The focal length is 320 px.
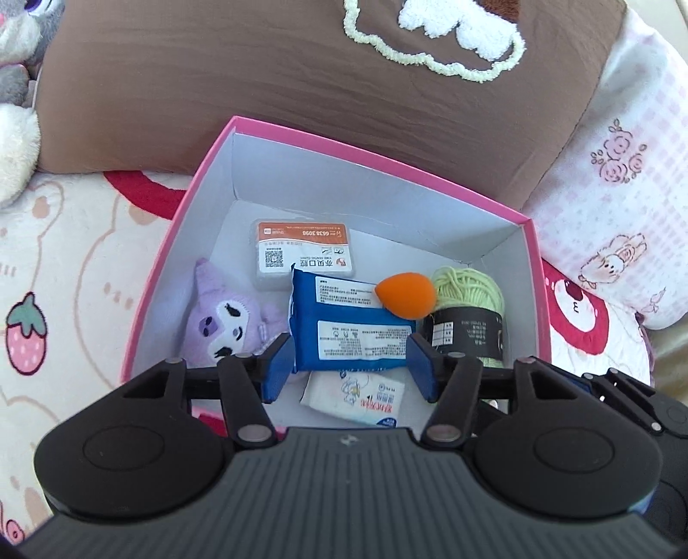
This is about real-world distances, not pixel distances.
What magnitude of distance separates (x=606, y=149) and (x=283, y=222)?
0.378m

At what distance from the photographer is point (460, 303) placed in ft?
0.838

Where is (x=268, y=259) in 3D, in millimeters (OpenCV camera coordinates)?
(-65, -4, 261)

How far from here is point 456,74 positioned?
0.725 ft

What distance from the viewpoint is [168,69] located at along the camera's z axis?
0.691 ft

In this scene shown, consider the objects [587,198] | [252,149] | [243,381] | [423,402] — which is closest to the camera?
[243,381]

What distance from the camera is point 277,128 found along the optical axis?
8.96 inches

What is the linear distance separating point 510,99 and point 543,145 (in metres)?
0.068

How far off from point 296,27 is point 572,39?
253mm

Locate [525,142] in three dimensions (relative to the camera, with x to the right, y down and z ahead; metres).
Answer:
(0.172, -0.118, 0.258)

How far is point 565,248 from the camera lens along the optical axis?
1.252 ft

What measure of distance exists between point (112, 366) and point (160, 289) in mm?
121

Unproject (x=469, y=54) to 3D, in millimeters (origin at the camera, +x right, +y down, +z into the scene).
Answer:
(101, -174, 209)

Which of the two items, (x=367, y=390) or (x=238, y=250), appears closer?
(x=367, y=390)

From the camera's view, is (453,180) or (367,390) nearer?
(367,390)

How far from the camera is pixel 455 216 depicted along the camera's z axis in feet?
0.955

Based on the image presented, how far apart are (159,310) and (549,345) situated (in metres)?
0.285

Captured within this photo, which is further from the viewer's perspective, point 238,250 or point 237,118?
point 238,250

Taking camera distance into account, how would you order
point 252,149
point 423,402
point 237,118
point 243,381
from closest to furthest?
point 243,381 < point 237,118 < point 252,149 < point 423,402

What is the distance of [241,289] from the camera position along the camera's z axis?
275mm

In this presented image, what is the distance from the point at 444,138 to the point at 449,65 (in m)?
0.068

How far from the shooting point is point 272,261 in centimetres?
26.2

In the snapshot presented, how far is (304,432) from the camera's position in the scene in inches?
2.38
